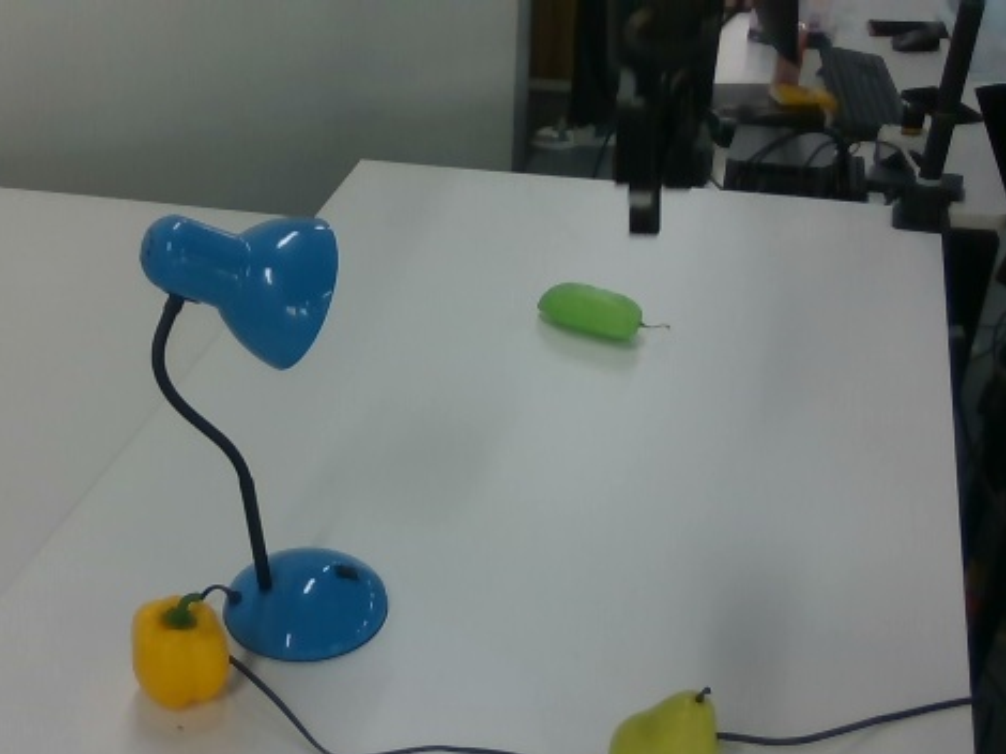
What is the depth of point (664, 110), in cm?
91.1
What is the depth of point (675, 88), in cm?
92.7
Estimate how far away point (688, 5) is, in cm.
87.1
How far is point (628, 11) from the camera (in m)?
0.883
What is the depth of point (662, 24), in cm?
87.7
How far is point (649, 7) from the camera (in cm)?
89.5
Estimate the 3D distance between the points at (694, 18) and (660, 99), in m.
0.056
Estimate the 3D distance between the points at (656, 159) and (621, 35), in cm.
8.7
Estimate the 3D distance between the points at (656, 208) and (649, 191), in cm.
1.7
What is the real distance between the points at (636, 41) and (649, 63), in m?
0.017
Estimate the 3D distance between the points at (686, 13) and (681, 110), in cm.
6.8
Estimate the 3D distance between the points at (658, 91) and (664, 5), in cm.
5.6
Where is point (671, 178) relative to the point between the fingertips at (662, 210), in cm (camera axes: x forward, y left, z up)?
2.8, -1.3, 3.2
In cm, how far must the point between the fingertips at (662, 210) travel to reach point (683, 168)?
4.7
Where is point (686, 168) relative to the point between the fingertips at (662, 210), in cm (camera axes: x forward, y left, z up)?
1.9, -2.2, 3.7
